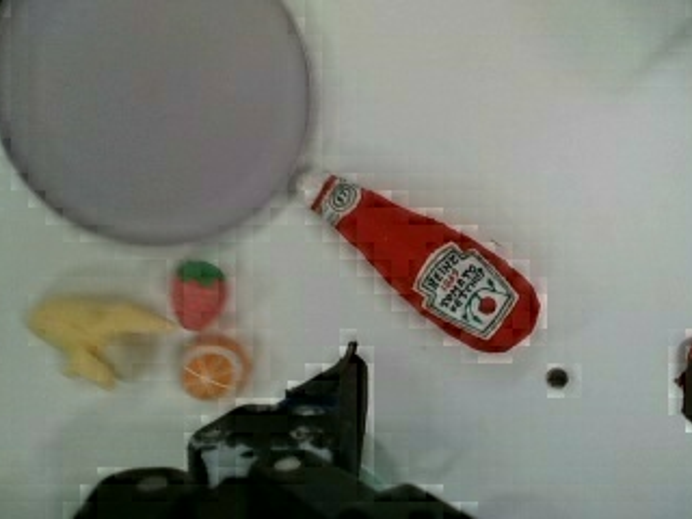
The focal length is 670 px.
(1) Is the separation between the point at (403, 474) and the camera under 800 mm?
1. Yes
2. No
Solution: 1. Yes
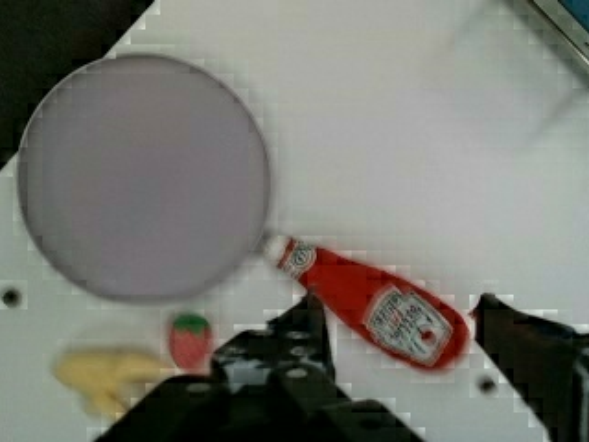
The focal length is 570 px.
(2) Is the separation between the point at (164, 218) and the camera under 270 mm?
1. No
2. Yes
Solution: 1. No
